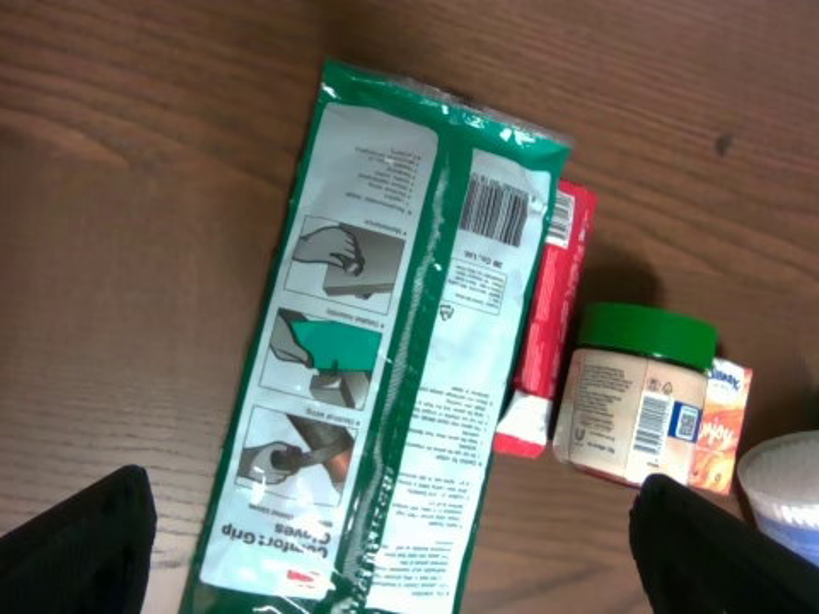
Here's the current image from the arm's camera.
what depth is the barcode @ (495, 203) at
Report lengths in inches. 11.4
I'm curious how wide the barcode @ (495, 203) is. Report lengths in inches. 1.3
